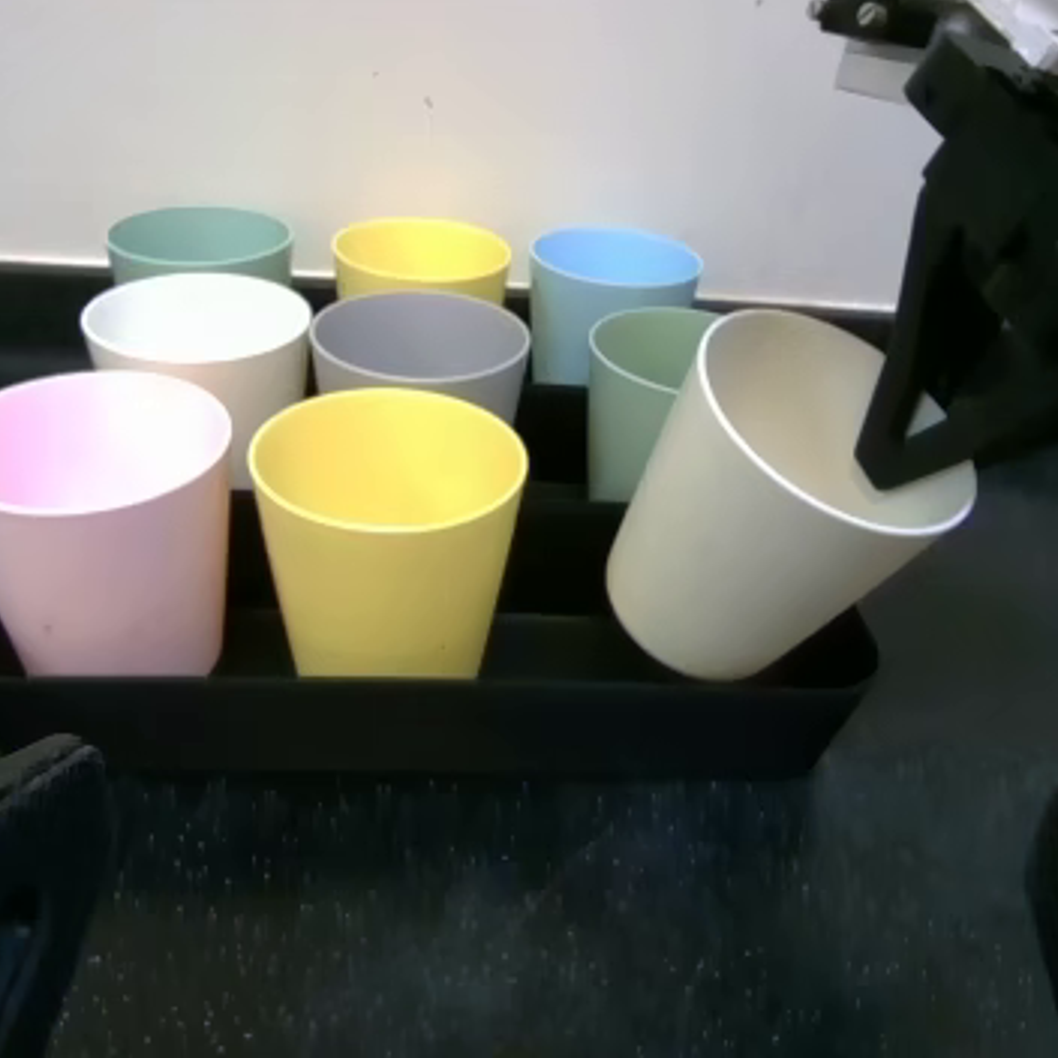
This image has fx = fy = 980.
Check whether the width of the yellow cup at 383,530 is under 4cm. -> no
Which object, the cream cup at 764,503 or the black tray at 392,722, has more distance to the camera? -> the black tray
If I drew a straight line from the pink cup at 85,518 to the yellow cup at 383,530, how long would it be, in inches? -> about 3.0in
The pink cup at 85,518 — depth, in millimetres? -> about 248mm
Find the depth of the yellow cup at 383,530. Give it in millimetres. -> about 255mm
